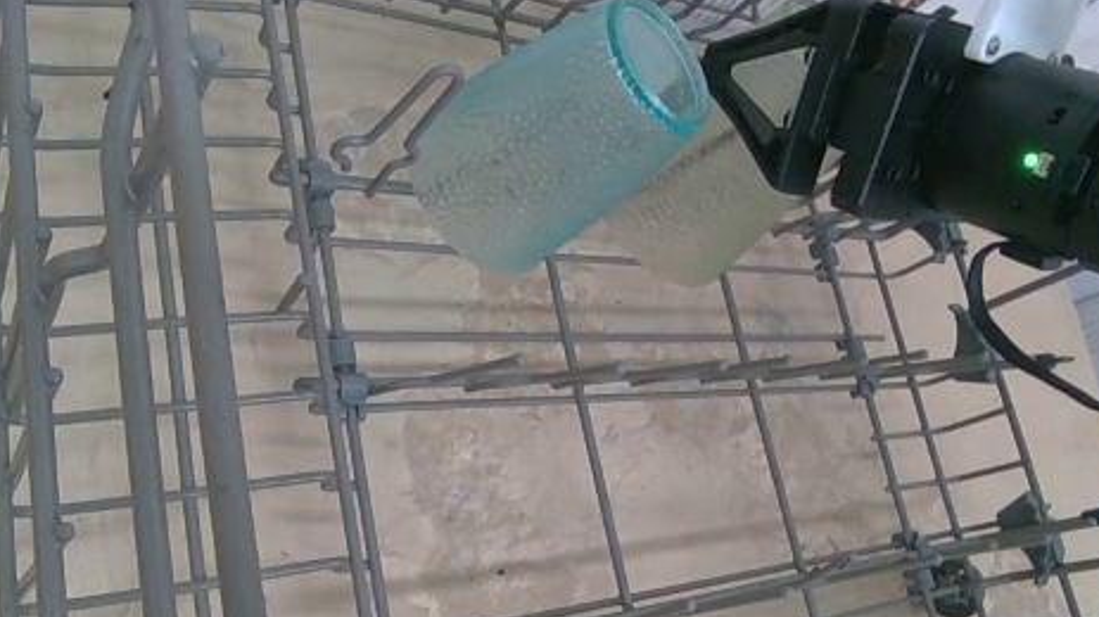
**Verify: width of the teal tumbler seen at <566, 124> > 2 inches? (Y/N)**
Y.

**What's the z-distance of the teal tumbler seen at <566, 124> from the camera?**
0.318 meters.

